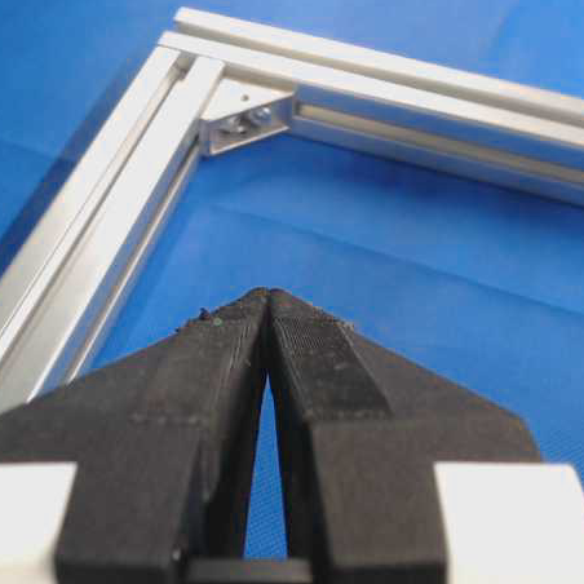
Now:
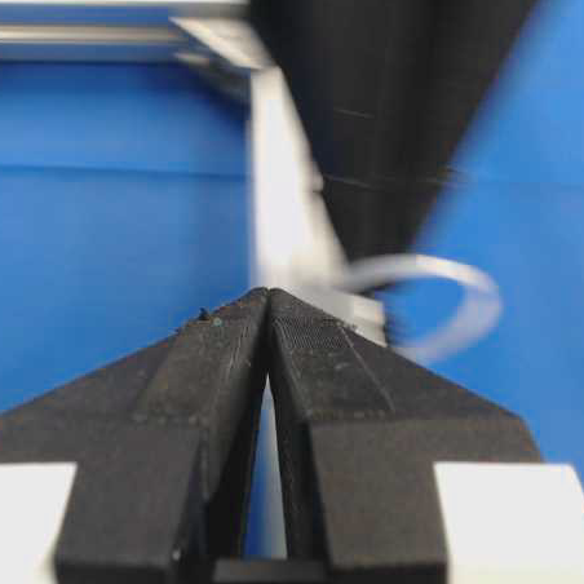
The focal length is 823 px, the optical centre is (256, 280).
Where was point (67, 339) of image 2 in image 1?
out of view
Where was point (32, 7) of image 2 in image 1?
out of view
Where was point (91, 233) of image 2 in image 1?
out of view
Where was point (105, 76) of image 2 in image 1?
out of view
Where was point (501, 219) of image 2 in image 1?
out of view
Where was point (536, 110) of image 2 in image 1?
out of view
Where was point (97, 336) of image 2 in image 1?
out of view
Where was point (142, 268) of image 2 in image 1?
out of view
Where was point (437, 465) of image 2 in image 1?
on the gripper
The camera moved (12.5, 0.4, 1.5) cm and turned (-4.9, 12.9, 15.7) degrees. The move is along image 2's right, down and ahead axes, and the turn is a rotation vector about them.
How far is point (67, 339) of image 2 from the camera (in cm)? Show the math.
Match in image 1: out of view, so can't triangulate
Estimated depth ≈ 24.7 cm
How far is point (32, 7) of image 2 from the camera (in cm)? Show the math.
Match in image 1: out of view, so can't triangulate
Estimated depth ≈ 29.8 cm
